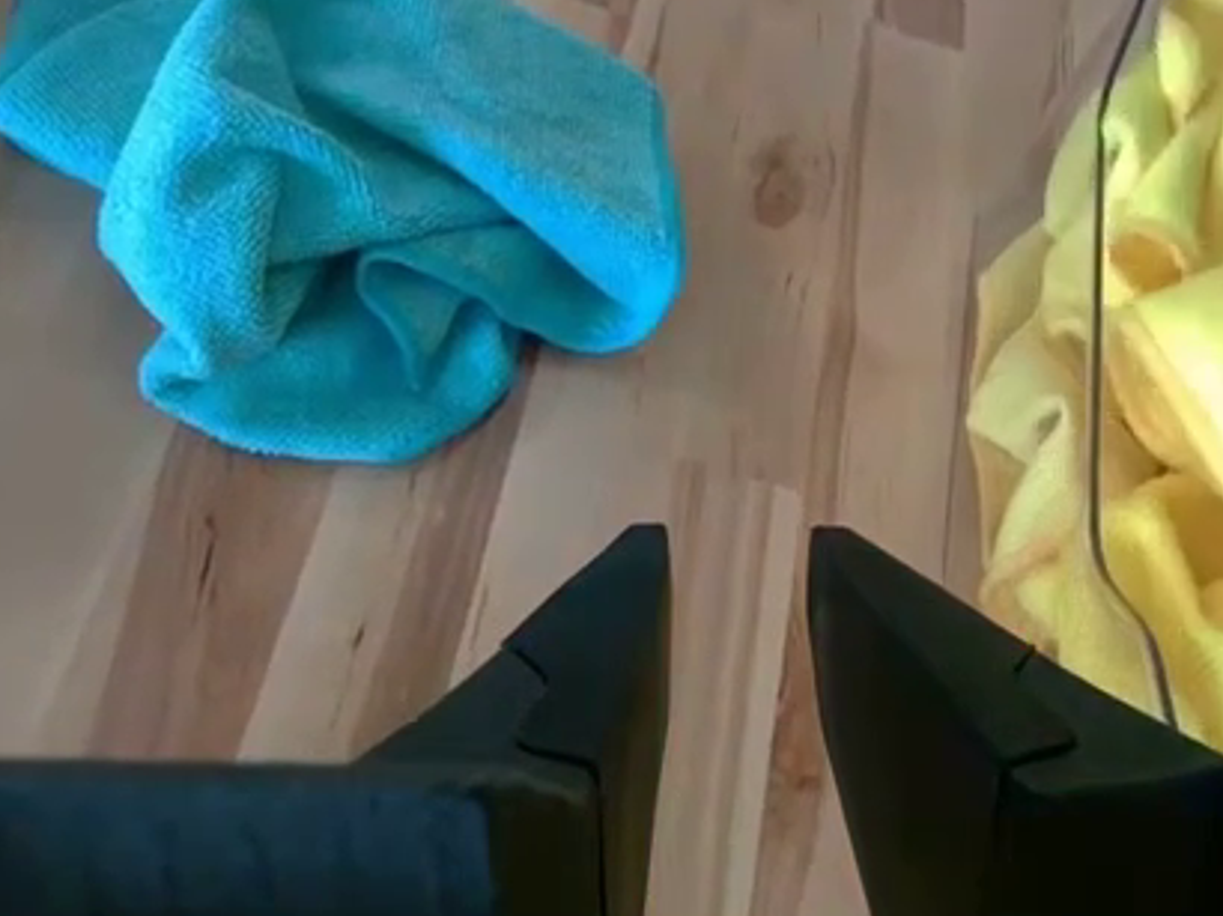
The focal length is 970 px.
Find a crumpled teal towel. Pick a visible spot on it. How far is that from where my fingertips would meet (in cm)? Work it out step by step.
Where the fingertips would meet: at (752, 578), depth ≈ 11.0 cm
Crumpled teal towel: at (344, 195), depth ≈ 24.2 cm
Ahead = object depth − fingertip depth = 24.2 − 11.0 = 13.2 cm
Right of the fingertips ≈ -9.0 cm
Down from the fingertips ≈ -7.3 cm
Distance = √(ahead² + right² + down²) = √(13.2² + (-9.0)² + (-7.3)²) = 17.6 cm
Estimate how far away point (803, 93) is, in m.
0.361
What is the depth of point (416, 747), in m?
0.060
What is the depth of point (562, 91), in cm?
28.4
